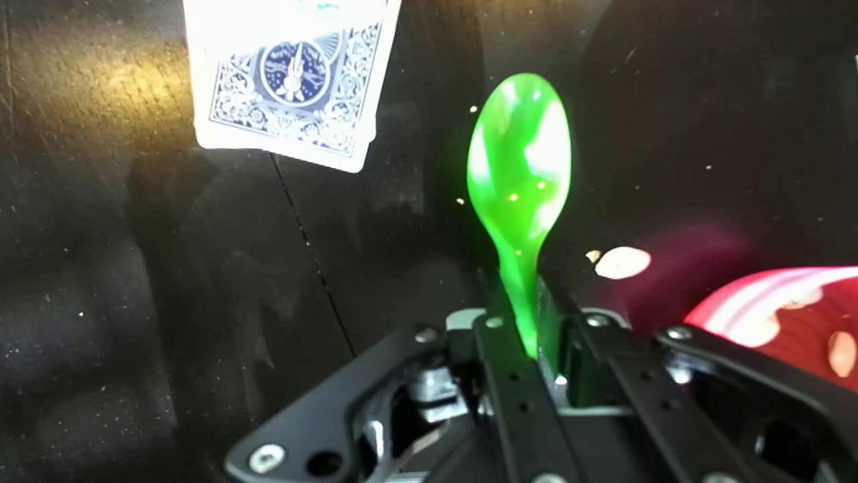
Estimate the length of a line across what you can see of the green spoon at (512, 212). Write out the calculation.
True size ≈ 2.7 cm
Opposite edges: (473, 205), (556, 220)
Size in the image = sqrt((556 - 473)^2 + (220 - 205)^2) = 84 px
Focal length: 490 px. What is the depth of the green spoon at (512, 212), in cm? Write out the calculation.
Depth = focal length * true size / size in the image = 490 * 2.7 / 84 = 15.8 cm
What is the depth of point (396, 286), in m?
0.202
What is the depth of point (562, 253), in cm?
20.3
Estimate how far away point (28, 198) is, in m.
0.189
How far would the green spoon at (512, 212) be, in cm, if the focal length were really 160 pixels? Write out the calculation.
Depth = focal length * true size / size in the image = 160 * 2.7 / 84 = 5.1 cm
